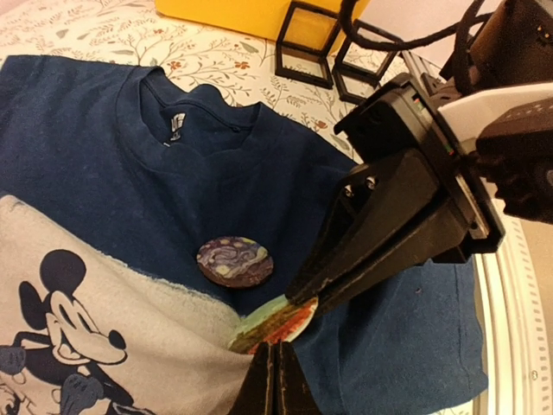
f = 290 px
[INFO] depth reading for point (393, 233): 112 mm
[INFO] depth reading for point (439, 27): 468 mm
[INFO] depth reading for point (92, 335): 112 mm
